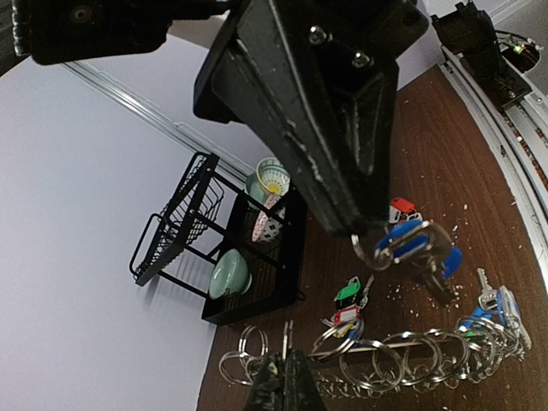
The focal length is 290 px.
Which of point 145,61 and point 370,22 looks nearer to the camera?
point 370,22

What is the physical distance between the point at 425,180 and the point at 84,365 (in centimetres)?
75.5

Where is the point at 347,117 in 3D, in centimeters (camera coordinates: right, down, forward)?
(2.3, -3.4, 9.8)

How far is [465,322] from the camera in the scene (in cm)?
24.6

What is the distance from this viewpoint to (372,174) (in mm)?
80

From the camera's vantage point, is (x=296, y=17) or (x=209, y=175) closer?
(x=296, y=17)

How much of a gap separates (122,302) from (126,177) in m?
0.340

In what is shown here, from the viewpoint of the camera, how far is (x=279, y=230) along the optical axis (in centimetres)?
59.0

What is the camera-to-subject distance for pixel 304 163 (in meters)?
0.078

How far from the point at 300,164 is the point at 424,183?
397mm

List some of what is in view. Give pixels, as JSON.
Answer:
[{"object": "blue-tagged key", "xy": [409, 243]}]

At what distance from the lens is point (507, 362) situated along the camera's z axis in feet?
0.638

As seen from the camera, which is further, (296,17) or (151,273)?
(151,273)

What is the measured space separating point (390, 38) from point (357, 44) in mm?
21

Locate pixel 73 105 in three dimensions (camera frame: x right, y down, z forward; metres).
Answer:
(-0.622, -0.322, 0.661)

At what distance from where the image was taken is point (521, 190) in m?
0.268

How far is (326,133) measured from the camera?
0.073 meters

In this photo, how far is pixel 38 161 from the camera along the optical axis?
0.549 metres
